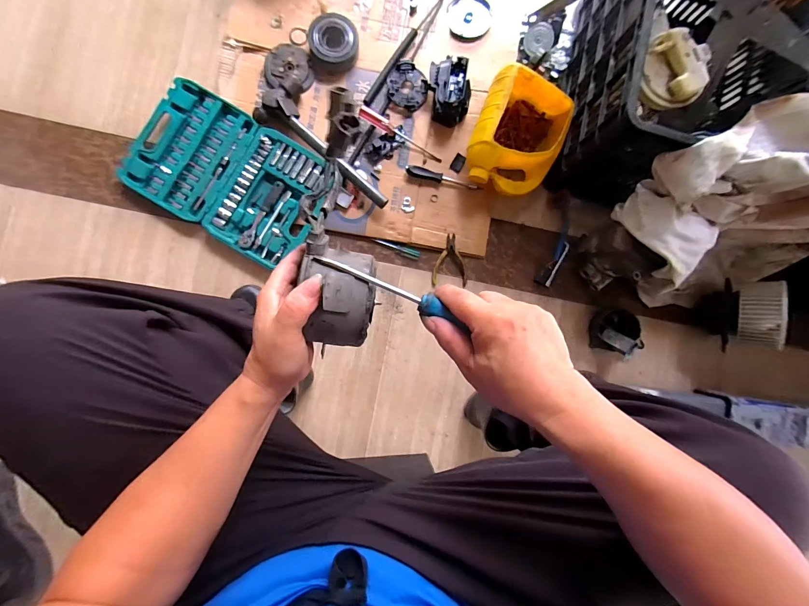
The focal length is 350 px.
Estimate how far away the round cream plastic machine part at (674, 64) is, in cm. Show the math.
Edges: (674, 28), (674, 108)
Real size parallel to the image plane ≈ 12.9 cm
Apparent size = 108 - 28 = 80 px
Depth = focal length * real size / apparent size = 350 * 12.9 / 80 = 56.4 cm
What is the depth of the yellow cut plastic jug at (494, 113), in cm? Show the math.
Edges: (541, 76), (497, 192)
Real size parallel to the image plane ≈ 25.8 cm
Apparent size = sqrt((541 - 497)^2 + (192 - 76)^2) = 124 px
Depth = focal length * real size / apparent size = 350 * 25.8 / 124 = 72.8 cm
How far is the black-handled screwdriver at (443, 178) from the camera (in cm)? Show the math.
Edges: (405, 171), (480, 188)
Real size parallel to the image plane ≈ 16.5 cm
Apparent size = sqrt((480 - 405)^2 + (188 - 171)^2) = 77 px
Depth = focal length * real size / apparent size = 350 * 16.5 / 77 = 75.0 cm
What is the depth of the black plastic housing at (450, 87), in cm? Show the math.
Edges: (449, 56), (452, 127)
Real size parallel to the image plane ≈ 15.1 cm
Apparent size = sqrt((452 - 449)^2 + (127 - 56)^2) = 71 px
Depth = focal length * real size / apparent size = 350 * 15.1 / 71 = 74.4 cm
